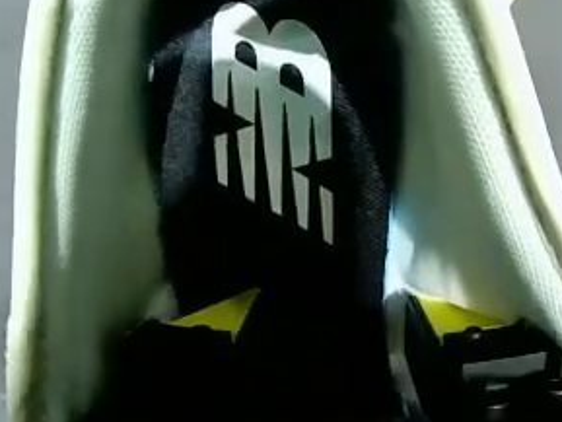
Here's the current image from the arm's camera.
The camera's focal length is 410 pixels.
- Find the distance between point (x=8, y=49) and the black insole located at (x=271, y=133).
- 5.1 in
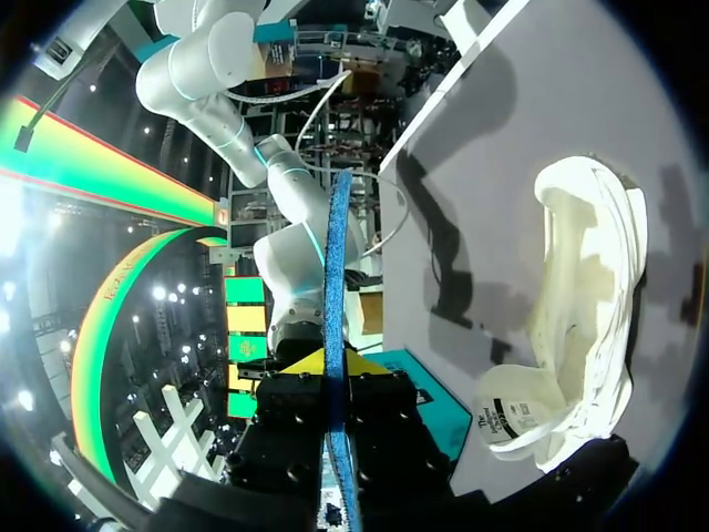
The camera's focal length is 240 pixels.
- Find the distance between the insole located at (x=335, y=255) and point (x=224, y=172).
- 283.8 in
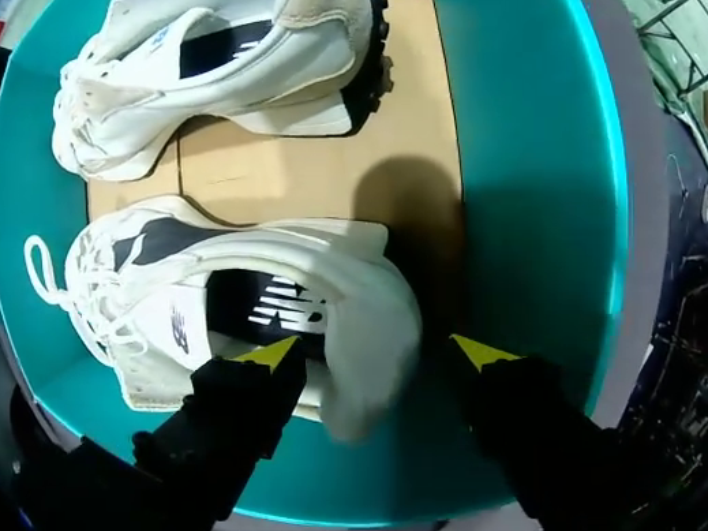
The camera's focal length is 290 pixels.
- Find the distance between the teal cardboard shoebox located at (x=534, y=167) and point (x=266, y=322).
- 6.0 in
